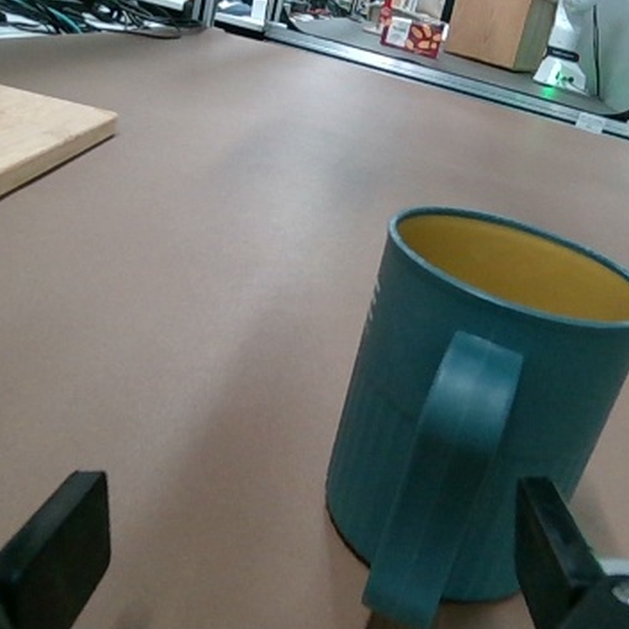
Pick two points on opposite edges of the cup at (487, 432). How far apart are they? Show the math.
Actual span ~ 7.0 cm
Edge pixels: (351, 378), (581, 470)
Span in pixels = sqrt((581 - 351)**2 + (470 - 378)**2) = 248 px
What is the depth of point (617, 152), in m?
1.26
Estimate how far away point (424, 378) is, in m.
0.18
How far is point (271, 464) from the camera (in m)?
0.24
